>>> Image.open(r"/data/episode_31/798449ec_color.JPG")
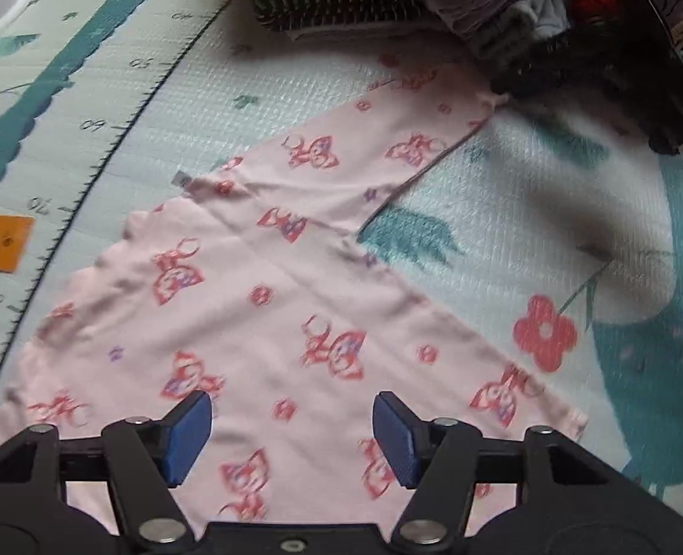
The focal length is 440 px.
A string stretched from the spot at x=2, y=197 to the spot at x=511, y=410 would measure 50 cm.
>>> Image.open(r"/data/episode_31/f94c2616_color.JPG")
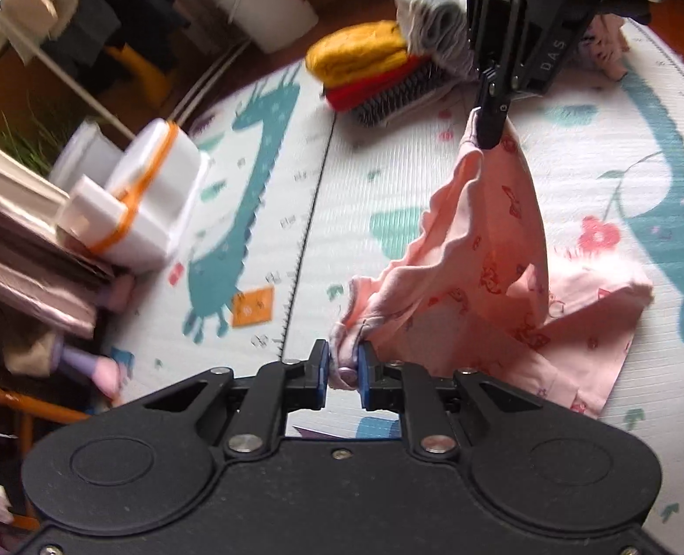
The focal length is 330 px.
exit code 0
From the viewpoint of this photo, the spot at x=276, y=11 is 91 cm away.
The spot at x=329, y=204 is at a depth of 50 cm.
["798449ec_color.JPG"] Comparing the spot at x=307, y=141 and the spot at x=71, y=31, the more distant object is the spot at x=71, y=31.
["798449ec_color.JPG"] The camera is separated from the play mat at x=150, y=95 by 40 cm.
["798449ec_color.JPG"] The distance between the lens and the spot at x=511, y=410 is 30 cm.
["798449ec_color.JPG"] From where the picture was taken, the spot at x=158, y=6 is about 48 cm away.
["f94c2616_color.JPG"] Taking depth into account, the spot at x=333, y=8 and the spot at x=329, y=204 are 118 cm apart.
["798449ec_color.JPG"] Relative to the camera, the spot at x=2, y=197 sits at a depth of 34 cm.
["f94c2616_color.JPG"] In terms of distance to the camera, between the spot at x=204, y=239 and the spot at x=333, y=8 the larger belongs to the spot at x=333, y=8.
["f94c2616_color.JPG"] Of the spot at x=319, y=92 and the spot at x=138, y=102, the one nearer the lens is the spot at x=319, y=92.
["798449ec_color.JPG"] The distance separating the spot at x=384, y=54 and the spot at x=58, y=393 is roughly 46 cm.
